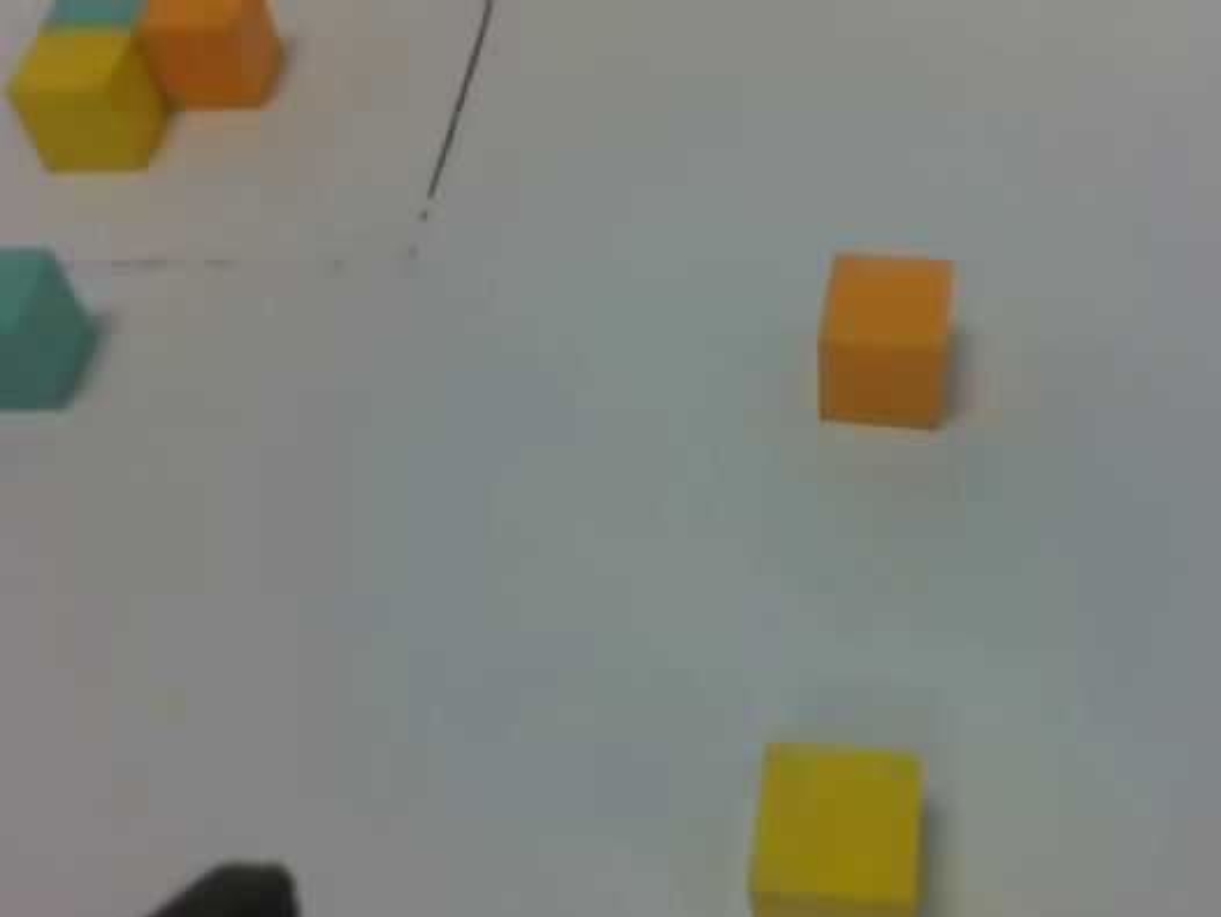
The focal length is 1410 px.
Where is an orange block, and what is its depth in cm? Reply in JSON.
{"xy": [885, 323], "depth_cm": 41.6}
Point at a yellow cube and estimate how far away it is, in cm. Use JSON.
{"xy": [832, 881], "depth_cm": 31.1}
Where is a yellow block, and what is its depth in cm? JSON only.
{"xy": [84, 94], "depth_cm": 50.4}
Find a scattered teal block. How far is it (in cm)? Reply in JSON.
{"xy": [49, 335], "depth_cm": 45.4}
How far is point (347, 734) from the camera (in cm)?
38.3
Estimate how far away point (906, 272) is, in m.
0.429
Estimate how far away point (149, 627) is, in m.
0.404
